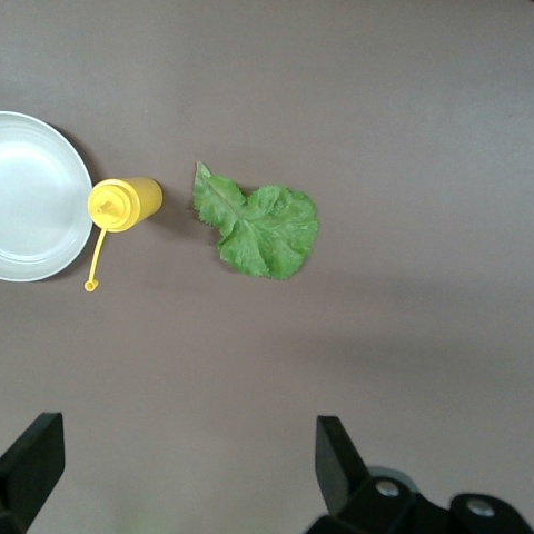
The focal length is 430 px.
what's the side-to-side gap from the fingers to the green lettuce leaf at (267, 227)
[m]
right 0.068 m
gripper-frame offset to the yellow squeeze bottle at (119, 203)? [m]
left 0.075 m, then up 0.092 m, then forward 0.220 m
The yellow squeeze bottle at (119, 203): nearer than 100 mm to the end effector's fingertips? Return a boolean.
false
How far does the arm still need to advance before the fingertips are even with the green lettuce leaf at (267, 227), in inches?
14.1 in
